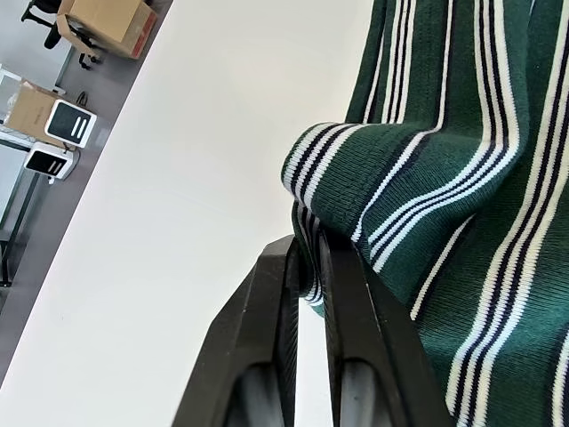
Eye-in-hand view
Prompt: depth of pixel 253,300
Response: 6.4 cm

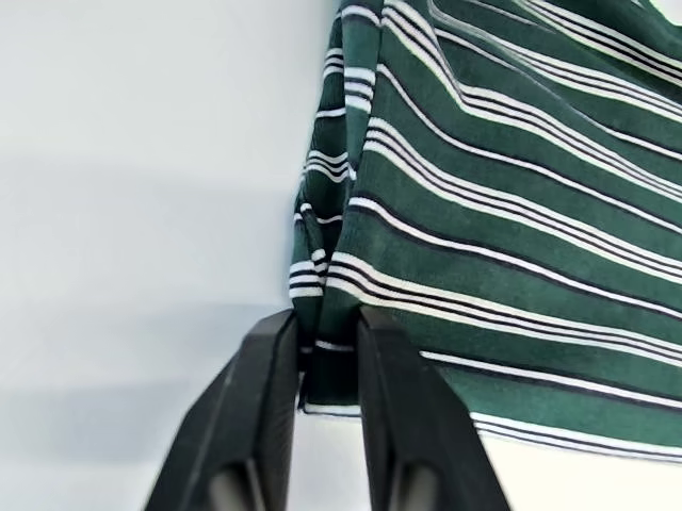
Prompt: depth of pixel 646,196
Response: 15.2 cm

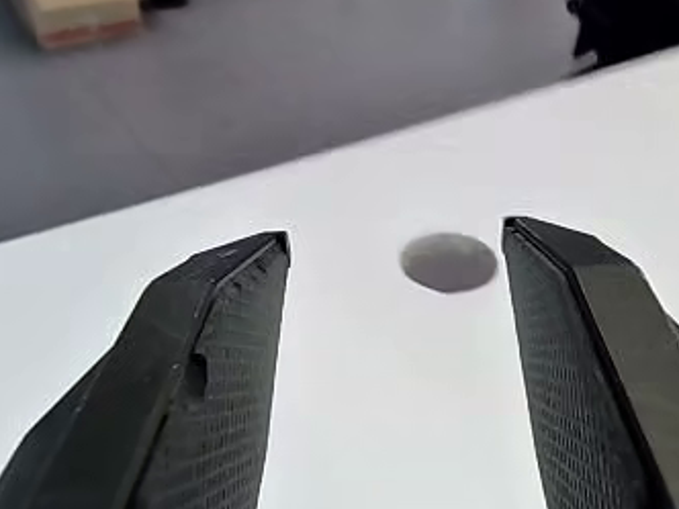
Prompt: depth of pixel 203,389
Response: 6.7 cm

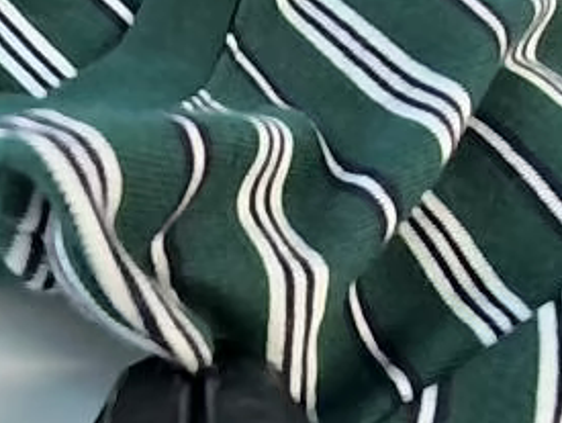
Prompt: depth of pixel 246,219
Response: 10.1 cm

